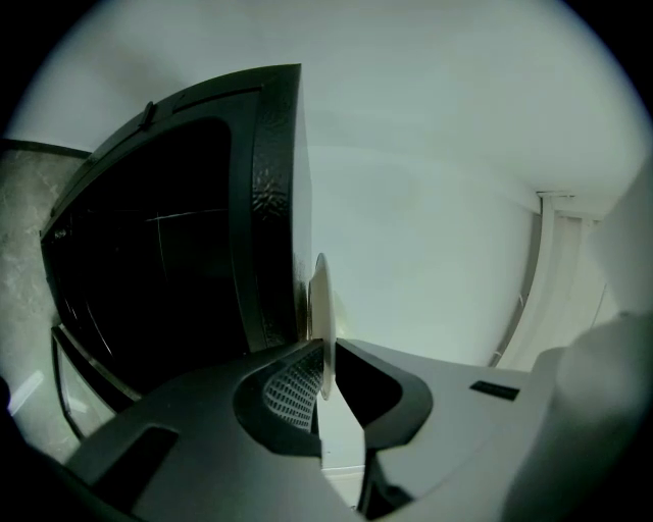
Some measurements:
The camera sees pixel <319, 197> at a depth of 19.3 in.
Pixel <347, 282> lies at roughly 23.5 in from the camera.
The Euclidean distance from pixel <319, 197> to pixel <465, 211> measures 26.4 in.
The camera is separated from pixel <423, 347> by 31.5 in.
